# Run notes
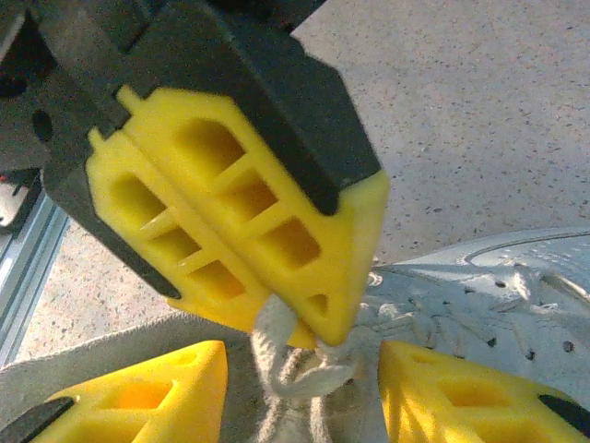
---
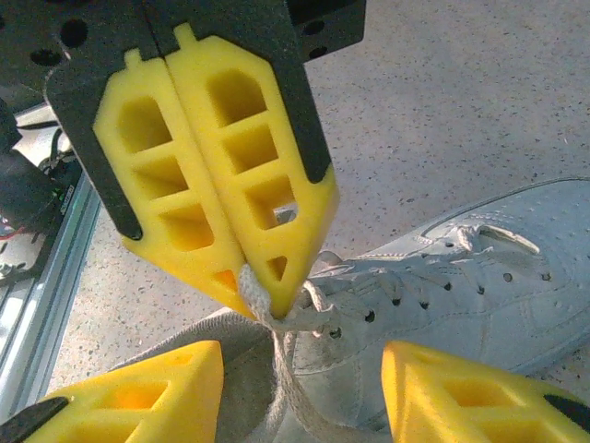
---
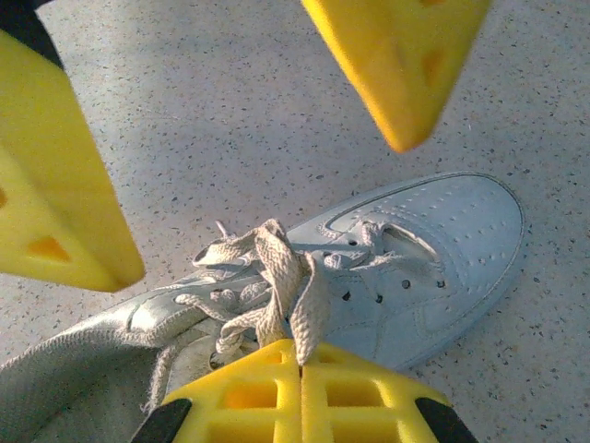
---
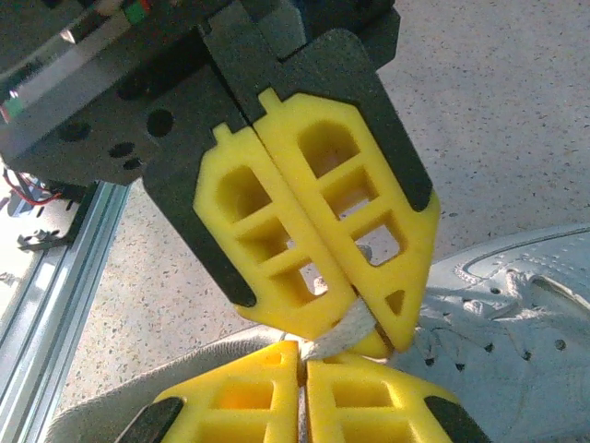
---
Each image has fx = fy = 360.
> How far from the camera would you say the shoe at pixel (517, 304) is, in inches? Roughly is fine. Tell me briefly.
Estimated at 6 inches.
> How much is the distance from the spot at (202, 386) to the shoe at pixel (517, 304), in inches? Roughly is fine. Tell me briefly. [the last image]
roughly 5 inches
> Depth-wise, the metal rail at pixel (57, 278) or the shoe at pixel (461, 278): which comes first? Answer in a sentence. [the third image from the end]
The shoe is closer to the camera.
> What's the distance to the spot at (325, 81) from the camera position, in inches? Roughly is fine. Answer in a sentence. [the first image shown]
The depth is 3 inches.
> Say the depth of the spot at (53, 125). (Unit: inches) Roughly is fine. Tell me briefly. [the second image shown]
22 inches from the camera.
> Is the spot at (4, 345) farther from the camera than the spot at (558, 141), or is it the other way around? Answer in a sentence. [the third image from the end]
The spot at (4, 345) lies farther out.
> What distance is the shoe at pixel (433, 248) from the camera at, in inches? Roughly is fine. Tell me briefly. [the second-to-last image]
Looks like 6 inches.
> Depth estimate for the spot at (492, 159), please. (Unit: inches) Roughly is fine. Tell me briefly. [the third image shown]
Approximately 10 inches.
